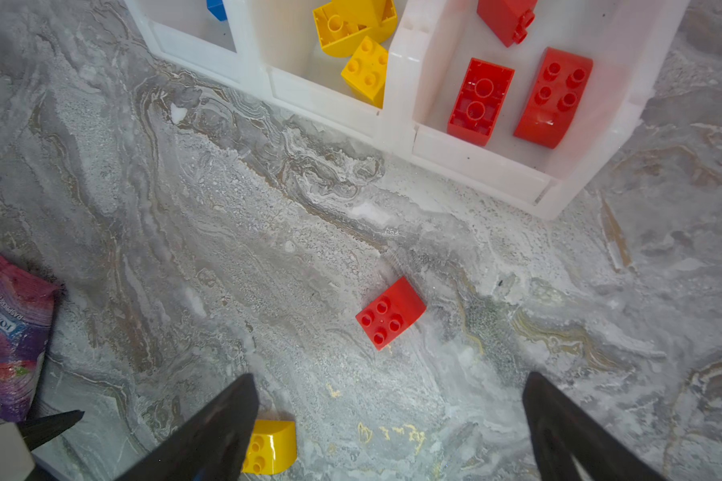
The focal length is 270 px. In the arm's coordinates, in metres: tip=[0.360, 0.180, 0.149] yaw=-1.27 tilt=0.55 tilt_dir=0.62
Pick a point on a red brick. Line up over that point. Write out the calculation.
Red brick: at (390, 311)
Spot straight below the gripper: (413, 311)
Gap right in the picture ≈ -0.018 m
Gap up in the picture ≈ -0.001 m
Picture right, in the arm's axes = (cos(yaw), sin(yaw)) = (cos(-1.27), sin(-1.27)) = (0.296, -0.955)
Picture up, in the arm's axes = (-sin(yaw), cos(yaw)) = (0.955, 0.296)
Move = gap right * picture right + gap up * picture up = -0.018 * (0.296, -0.955) + (-0.001) * (0.955, 0.296) = (-0.006, 0.017) m
Target = tip + move = (0.360, 0.180) + (-0.006, 0.017) = (0.354, 0.197) m
Distance to move = sqrt((-0.006)^2 + 0.017^2) = 0.018 m
Lined up before moving (within 0.02 m)? 0.018 < 0.02, so yes
